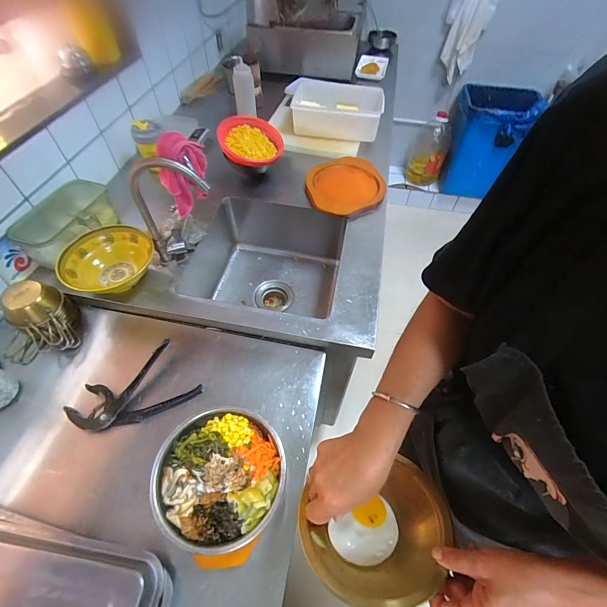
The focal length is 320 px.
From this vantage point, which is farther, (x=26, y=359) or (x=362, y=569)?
(x=26, y=359)

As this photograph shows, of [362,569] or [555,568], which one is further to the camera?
[362,569]

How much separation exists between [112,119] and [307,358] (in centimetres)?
85.4

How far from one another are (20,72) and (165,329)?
1.040 m

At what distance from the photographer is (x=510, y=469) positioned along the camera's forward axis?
14.34 inches

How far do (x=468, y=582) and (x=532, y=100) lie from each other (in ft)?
7.801

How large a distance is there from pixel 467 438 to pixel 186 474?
0.386m

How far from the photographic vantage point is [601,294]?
20.3 centimetres

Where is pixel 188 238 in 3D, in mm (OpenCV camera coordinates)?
(-276, -155, 780)

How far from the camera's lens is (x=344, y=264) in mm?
764

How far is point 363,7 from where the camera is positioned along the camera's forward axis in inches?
58.48

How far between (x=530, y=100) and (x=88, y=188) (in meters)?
2.270

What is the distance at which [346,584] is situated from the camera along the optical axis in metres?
0.344

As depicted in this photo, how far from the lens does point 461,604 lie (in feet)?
1.021

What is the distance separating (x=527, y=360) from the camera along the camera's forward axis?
0.246m

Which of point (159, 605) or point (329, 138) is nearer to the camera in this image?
point (159, 605)

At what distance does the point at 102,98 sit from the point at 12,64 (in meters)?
0.446

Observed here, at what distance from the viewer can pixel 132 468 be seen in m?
0.539

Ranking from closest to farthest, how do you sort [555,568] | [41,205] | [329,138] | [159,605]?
[555,568]
[159,605]
[41,205]
[329,138]

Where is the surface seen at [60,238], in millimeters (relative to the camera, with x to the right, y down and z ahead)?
(-534, -143, 713)

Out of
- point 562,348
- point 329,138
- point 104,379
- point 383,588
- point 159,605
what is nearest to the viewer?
point 562,348

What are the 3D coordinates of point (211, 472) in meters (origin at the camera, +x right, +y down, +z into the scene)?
(-0.136, 0.250, 0.479)

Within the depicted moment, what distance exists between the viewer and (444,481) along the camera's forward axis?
1.400 feet
